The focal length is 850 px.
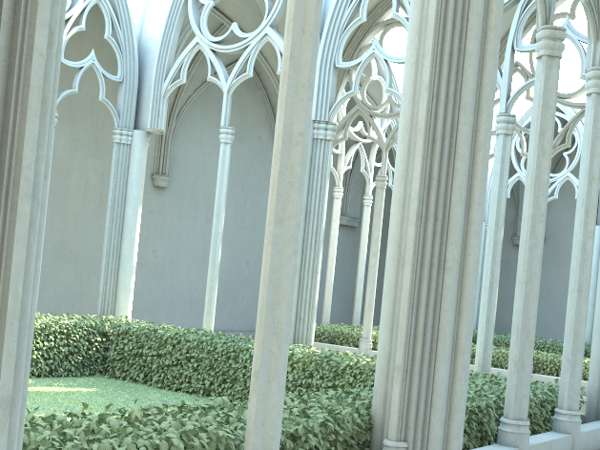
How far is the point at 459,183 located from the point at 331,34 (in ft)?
23.0

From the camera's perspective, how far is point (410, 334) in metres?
5.37

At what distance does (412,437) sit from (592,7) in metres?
4.76

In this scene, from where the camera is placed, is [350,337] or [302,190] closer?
[302,190]

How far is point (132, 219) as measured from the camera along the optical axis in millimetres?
14241

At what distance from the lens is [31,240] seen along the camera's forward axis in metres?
2.85

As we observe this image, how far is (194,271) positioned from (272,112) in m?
5.23

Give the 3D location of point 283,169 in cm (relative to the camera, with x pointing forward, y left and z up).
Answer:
(431, 8, 28)

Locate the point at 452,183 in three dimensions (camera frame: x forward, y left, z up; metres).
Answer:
(5.49, -0.99, 0.27)

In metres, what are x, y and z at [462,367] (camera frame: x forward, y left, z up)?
(5.42, -1.05, -0.92)

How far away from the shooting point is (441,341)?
17.7 ft

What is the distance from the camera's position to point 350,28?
11968 millimetres

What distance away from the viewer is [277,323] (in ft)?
14.0

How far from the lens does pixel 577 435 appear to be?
7818mm

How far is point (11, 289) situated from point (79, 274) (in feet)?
54.8

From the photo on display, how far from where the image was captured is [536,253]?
22.8 ft

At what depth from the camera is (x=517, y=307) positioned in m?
6.98

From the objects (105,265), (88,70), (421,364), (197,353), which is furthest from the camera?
(88,70)

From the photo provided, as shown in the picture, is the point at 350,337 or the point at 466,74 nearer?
the point at 466,74

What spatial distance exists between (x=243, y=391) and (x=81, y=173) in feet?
31.1

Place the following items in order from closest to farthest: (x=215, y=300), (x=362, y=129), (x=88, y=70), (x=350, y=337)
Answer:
1. (x=215, y=300)
2. (x=350, y=337)
3. (x=88, y=70)
4. (x=362, y=129)

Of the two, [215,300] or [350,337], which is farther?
[350,337]

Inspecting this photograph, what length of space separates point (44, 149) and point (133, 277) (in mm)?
11444
